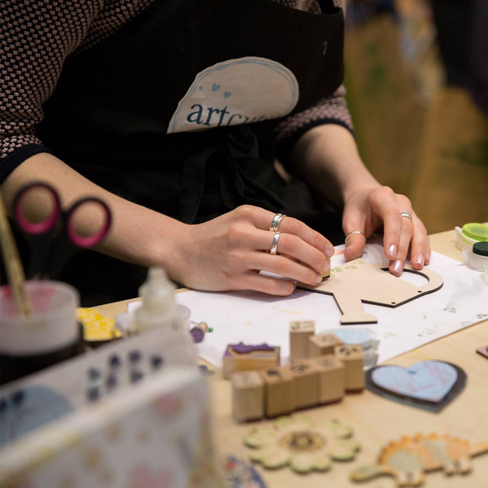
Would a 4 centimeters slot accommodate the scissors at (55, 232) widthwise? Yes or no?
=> No
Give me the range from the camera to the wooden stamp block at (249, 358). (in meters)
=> About 0.732 meters
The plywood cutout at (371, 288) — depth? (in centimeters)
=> About 91.1 centimeters
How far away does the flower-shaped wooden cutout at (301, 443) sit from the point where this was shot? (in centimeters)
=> About 67.2 centimeters
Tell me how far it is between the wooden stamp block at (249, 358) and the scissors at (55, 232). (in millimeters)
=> About 187 millimeters
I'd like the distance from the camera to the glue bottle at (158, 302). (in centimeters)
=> About 67.6 centimeters
